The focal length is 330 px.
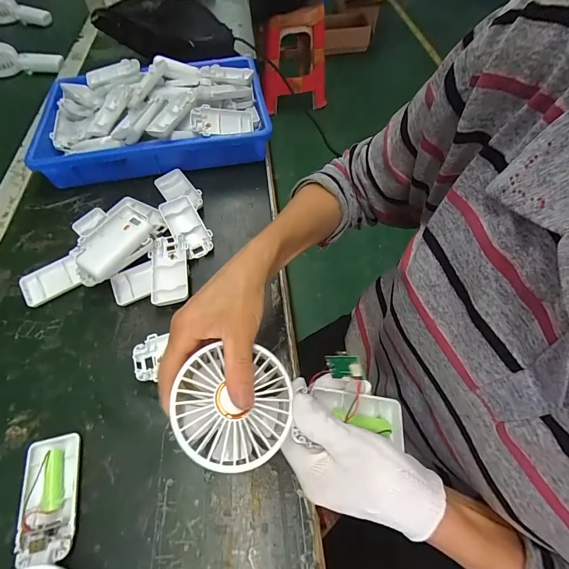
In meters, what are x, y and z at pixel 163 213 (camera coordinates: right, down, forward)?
(-0.173, -0.102, 0.450)

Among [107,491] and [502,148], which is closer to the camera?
[502,148]

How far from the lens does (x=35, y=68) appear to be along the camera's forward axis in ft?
2.44

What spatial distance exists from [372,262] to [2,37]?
4.784ft

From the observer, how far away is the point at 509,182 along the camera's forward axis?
0.19m

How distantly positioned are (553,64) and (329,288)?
3.723ft

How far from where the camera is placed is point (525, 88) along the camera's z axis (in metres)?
0.19

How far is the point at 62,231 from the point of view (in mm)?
470

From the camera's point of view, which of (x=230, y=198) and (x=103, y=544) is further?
(x=230, y=198)

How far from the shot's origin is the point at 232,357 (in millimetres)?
230

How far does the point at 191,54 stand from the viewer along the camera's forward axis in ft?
2.32

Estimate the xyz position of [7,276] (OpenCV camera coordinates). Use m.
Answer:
(-0.375, -0.012, 0.422)

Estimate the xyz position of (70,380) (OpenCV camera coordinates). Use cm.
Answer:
(-23.7, 10.5, 35.4)

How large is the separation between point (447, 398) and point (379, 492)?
0.08 metres

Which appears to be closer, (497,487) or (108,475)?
(497,487)

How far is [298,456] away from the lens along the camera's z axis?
0.811 ft

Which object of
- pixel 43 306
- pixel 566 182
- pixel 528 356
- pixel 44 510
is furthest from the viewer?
pixel 43 306

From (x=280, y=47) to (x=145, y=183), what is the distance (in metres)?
2.07

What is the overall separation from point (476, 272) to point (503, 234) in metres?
0.03

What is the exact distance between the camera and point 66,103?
1.740 feet

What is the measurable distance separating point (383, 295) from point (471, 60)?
269 millimetres

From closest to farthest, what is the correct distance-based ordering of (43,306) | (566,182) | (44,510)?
(566,182) < (44,510) < (43,306)

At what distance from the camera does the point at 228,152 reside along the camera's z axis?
1.652 feet
